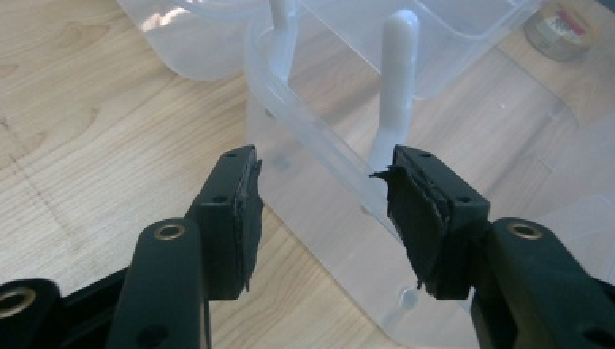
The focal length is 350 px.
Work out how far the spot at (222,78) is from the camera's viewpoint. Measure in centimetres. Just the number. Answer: 26.0
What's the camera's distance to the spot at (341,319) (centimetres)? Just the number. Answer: 20.1
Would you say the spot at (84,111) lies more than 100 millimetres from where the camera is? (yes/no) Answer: Yes
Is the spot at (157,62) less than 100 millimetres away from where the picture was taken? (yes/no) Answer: No
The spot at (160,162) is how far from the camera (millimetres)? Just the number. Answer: 219
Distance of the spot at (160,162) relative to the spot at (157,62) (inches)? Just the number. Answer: 3.3
